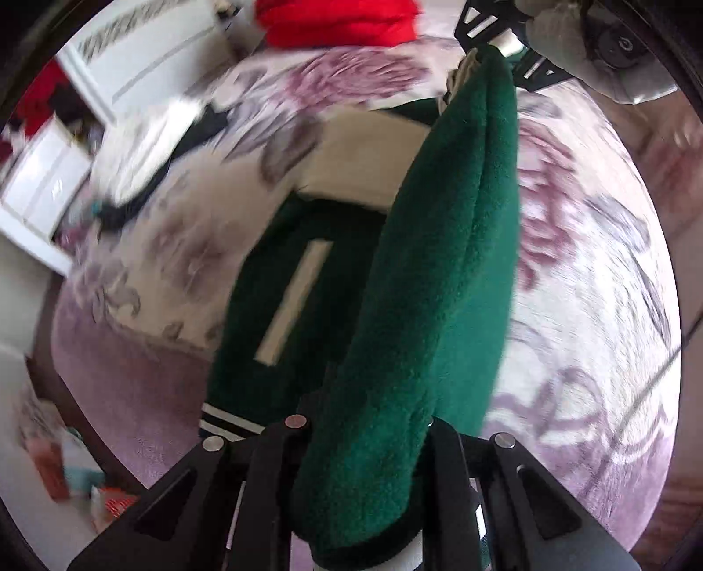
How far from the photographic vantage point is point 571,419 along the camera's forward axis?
0.647 ft

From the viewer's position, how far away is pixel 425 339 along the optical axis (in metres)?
0.07

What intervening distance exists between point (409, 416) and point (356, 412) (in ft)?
0.05

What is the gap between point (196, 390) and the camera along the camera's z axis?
298 millimetres

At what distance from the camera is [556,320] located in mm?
245

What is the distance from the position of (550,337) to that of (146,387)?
0.54m

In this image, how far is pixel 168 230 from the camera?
40.7 cm

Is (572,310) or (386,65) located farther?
(386,65)

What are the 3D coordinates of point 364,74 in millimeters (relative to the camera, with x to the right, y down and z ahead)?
(29, -543, 497)

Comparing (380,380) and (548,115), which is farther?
(548,115)

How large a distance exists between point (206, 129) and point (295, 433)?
0.68m

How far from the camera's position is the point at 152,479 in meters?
0.26

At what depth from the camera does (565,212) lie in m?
0.29

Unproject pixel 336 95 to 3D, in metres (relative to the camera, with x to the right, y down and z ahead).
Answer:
(-0.035, -0.434, 0.465)

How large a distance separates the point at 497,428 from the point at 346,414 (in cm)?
23.2

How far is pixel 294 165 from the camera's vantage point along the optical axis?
400 mm

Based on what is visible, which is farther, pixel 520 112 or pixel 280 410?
pixel 520 112

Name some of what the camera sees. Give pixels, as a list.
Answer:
- dark green varsity jacket (421, 307)
- red garment (338, 19)
